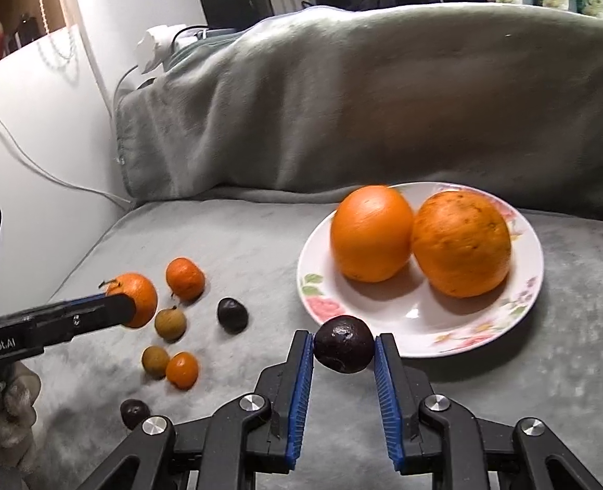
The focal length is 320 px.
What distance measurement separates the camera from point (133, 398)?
8.55 inches

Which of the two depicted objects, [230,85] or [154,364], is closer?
[154,364]

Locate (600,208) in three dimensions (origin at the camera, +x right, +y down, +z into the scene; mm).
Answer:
(283, -41, 207)

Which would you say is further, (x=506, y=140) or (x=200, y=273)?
(x=200, y=273)

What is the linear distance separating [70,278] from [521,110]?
2.082ft

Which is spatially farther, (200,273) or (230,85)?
(230,85)

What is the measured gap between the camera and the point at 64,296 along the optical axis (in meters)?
0.391

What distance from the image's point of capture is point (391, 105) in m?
0.263

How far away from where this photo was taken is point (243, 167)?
0.411 m

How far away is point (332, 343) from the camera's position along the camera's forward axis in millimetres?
115

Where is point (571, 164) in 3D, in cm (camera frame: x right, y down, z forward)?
(23.8, -7.8, 20.5)

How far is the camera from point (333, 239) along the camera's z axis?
0.228 meters

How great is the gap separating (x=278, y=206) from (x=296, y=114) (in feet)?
0.369

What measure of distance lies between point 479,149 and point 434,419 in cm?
26.3

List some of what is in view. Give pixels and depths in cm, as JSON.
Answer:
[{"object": "floral plate", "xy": [525, 307], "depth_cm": 15.0}, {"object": "dark round fruit", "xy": [343, 344], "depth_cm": 11.4}]

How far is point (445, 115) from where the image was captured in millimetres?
247

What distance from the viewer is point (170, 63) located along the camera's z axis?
0.346 metres

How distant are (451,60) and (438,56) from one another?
0.45 inches
